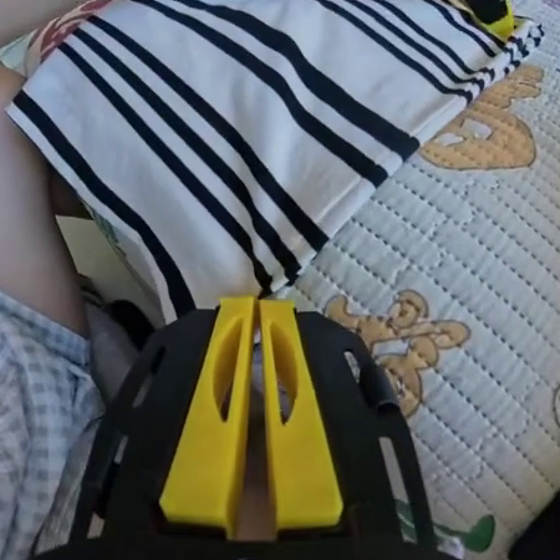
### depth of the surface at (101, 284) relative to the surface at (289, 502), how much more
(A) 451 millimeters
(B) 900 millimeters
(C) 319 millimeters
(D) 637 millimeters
D

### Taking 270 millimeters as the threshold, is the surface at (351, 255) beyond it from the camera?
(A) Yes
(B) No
B

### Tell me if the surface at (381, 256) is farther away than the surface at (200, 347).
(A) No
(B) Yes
B

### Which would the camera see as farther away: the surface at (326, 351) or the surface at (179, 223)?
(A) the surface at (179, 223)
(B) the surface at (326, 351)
A

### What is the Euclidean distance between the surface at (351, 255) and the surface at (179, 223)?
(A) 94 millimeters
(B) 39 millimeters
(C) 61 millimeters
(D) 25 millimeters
A

